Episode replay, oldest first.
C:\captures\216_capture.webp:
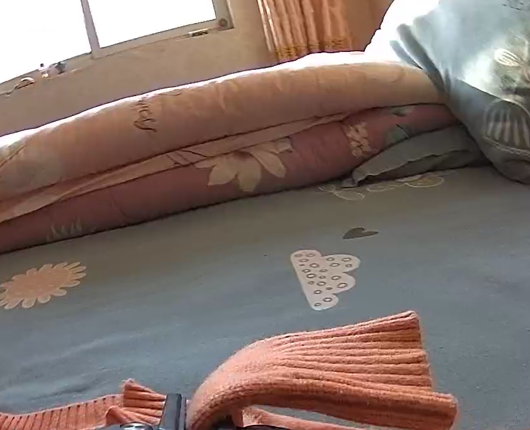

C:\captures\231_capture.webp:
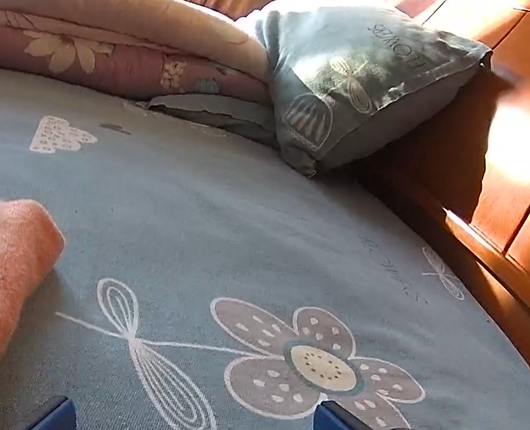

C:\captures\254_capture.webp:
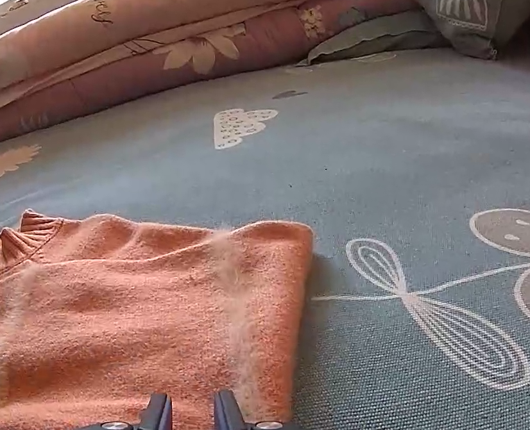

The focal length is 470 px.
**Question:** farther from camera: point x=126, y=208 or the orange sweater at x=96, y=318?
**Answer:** Point x=126, y=208

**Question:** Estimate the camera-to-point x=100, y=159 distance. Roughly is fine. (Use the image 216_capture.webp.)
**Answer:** Approx. 76 cm

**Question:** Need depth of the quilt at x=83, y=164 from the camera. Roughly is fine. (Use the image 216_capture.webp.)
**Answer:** Approx. 76 cm

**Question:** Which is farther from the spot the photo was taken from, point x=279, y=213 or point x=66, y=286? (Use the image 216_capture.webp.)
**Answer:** Point x=279, y=213

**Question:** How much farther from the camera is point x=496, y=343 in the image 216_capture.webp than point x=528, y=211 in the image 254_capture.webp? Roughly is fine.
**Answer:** 7 cm

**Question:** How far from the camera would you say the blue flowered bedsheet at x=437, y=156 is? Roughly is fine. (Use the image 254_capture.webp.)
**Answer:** Approx. 35 cm

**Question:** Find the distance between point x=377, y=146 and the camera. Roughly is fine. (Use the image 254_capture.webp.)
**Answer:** Approx. 38 cm

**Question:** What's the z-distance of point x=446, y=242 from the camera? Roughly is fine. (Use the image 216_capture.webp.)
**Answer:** Approx. 51 cm

